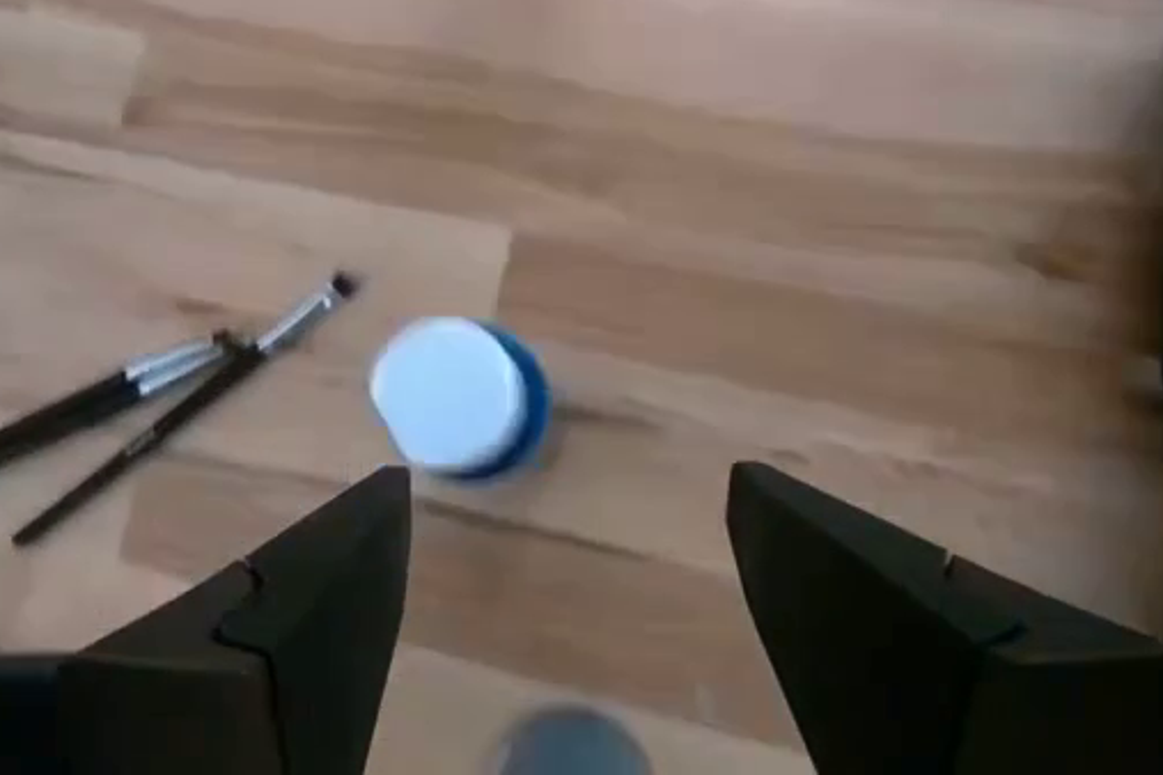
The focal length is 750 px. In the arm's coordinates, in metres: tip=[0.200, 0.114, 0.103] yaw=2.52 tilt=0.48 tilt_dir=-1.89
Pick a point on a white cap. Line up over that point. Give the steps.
White cap: pixel (448, 393)
Going straight down, the gripper lands at: (608, 465)
Offset right in the image ≈ -0.025 m
Offset up in the image ≈ 0.016 m
Image right, in the arm's axes = (cos(yaw), sin(yaw)) = (cos(2.52), sin(2.52)) = (-0.813, 0.582)
Image up, in the arm's axes = (-sin(yaw), cos(yaw)) = (-0.582, -0.813)
Move = offset right × image right + offset up × image up = -0.025 × (-0.813, 0.582) + 0.016 × (-0.582, -0.813) = (0.011, -0.028) m
New position = tip + move = (0.200, 0.114) + (0.011, -0.028) = (0.211, 0.086) m
Length of the move = √(0.011² + (-0.028)²) = 0.030 m
Already lined up (within 0.02 m)? 0.030 ≥ 0.02, so no
